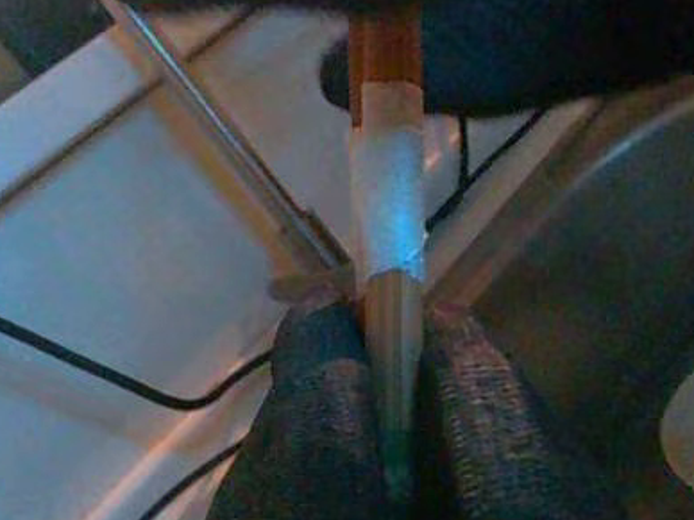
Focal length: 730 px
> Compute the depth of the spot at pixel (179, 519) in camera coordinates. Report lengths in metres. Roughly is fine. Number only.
0.38
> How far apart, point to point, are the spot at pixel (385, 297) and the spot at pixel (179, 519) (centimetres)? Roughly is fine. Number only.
34
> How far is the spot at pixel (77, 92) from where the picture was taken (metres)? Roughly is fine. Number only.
0.38
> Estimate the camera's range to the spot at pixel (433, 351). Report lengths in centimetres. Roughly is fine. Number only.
8
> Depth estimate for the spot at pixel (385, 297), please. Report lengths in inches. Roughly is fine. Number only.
3
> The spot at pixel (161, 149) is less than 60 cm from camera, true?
yes
